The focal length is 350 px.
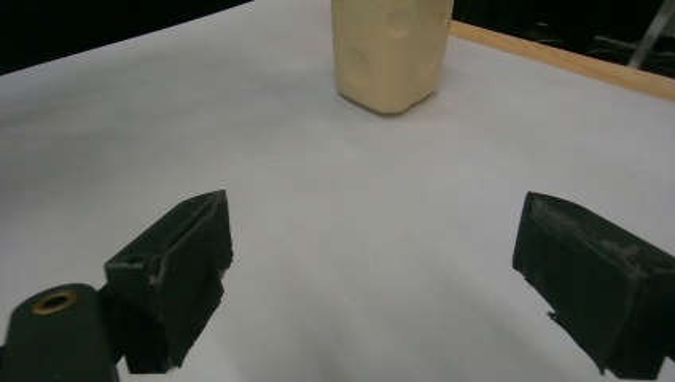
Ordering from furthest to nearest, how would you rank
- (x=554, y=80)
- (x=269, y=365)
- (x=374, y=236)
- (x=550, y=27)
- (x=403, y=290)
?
1. (x=550, y=27)
2. (x=554, y=80)
3. (x=374, y=236)
4. (x=403, y=290)
5. (x=269, y=365)

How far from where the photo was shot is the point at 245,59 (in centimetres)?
41.6

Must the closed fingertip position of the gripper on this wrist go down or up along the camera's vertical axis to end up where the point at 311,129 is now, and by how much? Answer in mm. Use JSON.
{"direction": "up", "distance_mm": 61}

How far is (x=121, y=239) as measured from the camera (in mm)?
230

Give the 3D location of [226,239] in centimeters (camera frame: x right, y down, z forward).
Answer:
(-2.8, 1.2, 8.8)

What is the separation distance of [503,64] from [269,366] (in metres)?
0.374

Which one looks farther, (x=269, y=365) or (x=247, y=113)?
(x=247, y=113)

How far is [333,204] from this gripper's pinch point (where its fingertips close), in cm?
13.2

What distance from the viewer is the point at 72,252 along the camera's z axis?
22.5cm

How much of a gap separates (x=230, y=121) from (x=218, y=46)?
182 millimetres

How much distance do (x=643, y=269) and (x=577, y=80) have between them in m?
0.366

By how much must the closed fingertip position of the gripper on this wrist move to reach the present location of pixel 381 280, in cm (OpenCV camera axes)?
(1.7, 4.6, 8.8)

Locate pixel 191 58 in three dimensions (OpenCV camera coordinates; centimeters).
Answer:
(-17.9, -16.4, 42.5)

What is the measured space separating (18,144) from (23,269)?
0.532ft

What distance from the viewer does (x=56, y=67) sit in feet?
1.395

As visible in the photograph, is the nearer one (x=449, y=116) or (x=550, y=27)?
(x=449, y=116)

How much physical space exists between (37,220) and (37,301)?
0.247 m

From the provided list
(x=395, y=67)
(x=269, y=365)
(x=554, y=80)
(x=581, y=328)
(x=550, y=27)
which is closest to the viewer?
(x=581, y=328)

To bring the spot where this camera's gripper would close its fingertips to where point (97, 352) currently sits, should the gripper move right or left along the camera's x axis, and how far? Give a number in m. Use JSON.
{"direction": "left", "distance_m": 0.043}

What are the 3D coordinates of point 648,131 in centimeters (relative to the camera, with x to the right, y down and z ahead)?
(25.8, -4.9, 28.4)

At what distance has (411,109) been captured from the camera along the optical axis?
0.324 m

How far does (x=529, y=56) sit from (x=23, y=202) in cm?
53.2

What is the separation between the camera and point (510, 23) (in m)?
1.688

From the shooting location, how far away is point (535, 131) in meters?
0.292

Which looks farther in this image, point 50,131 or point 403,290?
point 50,131

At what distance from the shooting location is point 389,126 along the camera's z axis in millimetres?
306

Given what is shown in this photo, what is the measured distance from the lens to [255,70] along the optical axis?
39.5 centimetres
